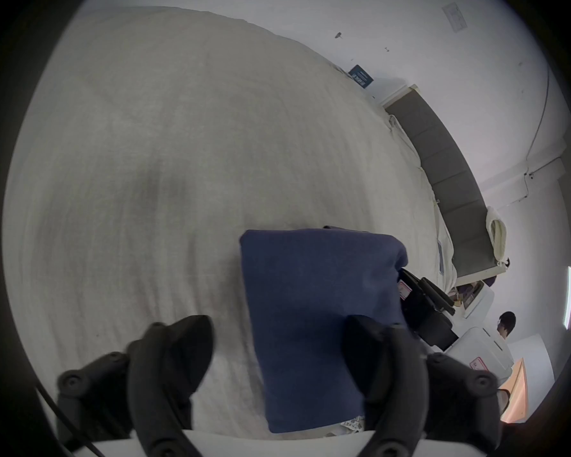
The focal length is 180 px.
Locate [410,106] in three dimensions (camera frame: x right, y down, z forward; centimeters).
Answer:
(77.6, -76.1, 78.6)

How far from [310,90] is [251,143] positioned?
25.3 cm

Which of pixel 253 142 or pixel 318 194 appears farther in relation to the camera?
pixel 318 194

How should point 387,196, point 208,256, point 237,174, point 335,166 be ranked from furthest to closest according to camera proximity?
point 387,196 → point 335,166 → point 237,174 → point 208,256

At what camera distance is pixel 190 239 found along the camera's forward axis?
0.342 ft

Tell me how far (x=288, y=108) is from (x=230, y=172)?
0.158 m

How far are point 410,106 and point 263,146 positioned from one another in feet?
3.991

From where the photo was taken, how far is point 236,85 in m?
0.176

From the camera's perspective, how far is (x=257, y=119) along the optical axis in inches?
6.91

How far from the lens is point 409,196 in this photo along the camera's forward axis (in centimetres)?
46.8

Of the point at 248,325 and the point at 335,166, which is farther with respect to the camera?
the point at 335,166

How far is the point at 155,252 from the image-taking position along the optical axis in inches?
3.49

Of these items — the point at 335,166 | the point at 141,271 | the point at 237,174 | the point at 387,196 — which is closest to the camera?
the point at 141,271

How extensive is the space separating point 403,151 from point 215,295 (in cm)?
88.5

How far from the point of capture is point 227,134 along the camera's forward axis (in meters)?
0.146

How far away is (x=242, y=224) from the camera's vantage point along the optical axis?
12.9 centimetres

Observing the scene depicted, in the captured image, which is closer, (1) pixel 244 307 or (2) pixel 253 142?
(1) pixel 244 307

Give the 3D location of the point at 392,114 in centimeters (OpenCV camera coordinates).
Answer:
(68.6, -73.2, 88.8)

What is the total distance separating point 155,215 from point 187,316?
2.56 inches

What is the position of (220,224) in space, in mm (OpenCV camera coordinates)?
(-45, -3, 120)

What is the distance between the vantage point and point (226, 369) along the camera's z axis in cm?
8.9

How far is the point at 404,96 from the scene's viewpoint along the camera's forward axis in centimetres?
81.0

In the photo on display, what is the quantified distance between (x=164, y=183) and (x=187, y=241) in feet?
0.143
